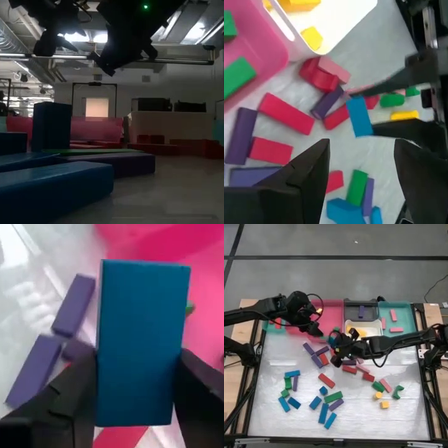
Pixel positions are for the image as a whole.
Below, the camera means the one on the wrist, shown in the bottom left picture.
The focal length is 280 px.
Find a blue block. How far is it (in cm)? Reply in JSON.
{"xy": [141, 338], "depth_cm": 9.7}
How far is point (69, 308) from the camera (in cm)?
30.3
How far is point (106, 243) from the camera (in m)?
0.374
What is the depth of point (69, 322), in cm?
29.4
